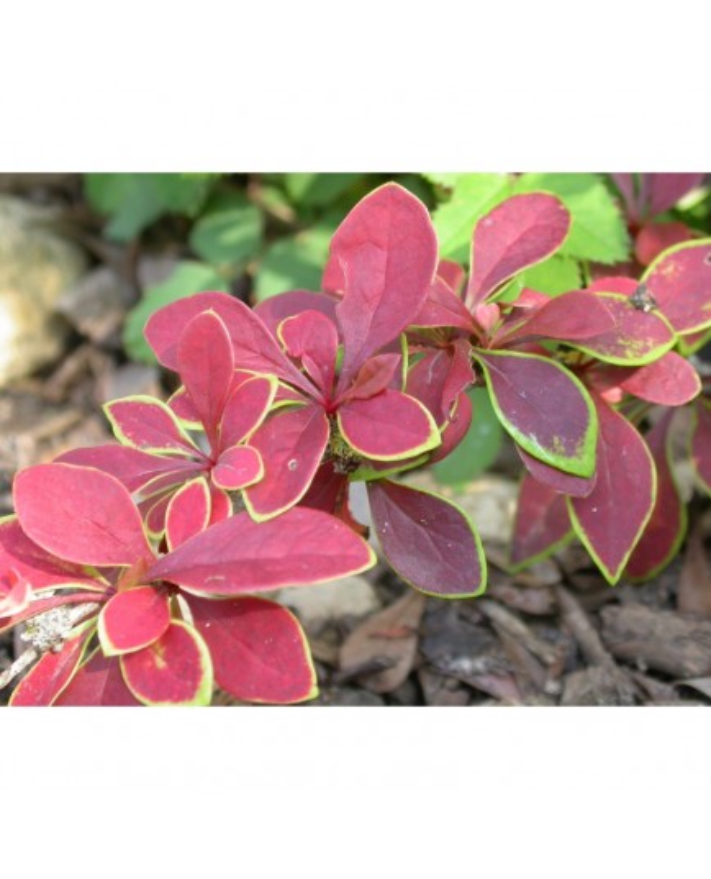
Depth to the green leaf at column 144, row 199, please. (in centimetres) No need to be exact. 31
Where along the depth axis is the stone at column 331, row 602, counting from the camera (centimetres)? No need to be exact. 24
How far off is the red leaf at column 266, row 555 from whoever took this picture (centimetres)? No need to be exact. 17
The green leaf at column 144, row 199 and the stone at column 331, row 602: distance (centimetres)? No need to be exact. 11
